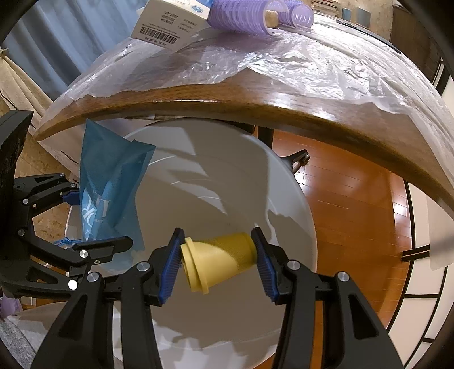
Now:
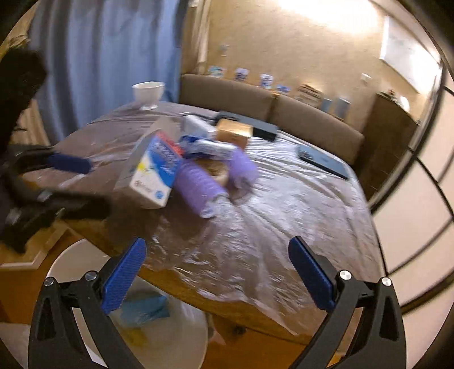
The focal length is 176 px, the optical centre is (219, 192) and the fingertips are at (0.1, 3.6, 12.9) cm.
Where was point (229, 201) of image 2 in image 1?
[293, 32]
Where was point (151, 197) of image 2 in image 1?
[187, 9]
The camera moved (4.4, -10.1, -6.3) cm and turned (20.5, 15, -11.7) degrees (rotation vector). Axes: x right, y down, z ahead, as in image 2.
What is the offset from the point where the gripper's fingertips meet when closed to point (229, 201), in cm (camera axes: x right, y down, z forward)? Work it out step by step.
Match in image 1: (293, 32)
Lens distortion: too large to triangulate
Estimated depth ≈ 22.5 cm
Right of the camera = (x − centre x) × depth / focal length = (229 − 219) × 22.5 / 176 = 1.3 cm
Down from the camera = (y − centre y) × depth / focal length = (201 − 192) × 22.5 / 176 = 1.2 cm
Offset = (right, down, depth) − fingertips = (1.3, 1.2, 22.5) − (0.1, 3.6, 12.9) = (1.2, -2.4, 9.6) cm
If I closed now, would that point be between the fingertips? no
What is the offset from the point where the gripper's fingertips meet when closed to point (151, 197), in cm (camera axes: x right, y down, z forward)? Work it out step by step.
Match in image 1: (187, 9)
Lens distortion: too large to triangulate
Estimated depth ≈ 15.5 cm
Right of the camera ≈ -6.4 cm
Down from the camera ≈ 0.5 cm
Offset = (right, down, depth) − fingertips = (-6.4, 0.5, 15.5) − (0.1, 3.6, 12.9) = (-6.5, -3.1, 2.6) cm
If I closed now, would that point be between the fingertips? no
